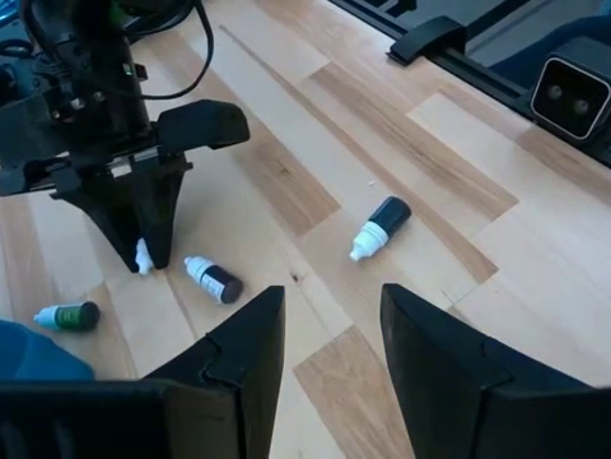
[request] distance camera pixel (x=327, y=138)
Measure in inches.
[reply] Pixel (x=327, y=138) appears at a camera distance of 13.1in.
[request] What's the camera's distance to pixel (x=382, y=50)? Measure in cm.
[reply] Seen from the camera, pixel (x=382, y=50) lies at a depth of 37.0cm.
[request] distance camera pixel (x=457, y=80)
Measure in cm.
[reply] Pixel (x=457, y=80) appears at a camera distance of 32.8cm.
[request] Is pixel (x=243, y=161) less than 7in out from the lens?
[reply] no
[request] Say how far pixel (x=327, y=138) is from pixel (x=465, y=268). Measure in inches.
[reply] Taking depth into account, pixel (x=327, y=138) and pixel (x=465, y=268) are 5.9in apart.
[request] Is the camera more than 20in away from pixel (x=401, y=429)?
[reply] no
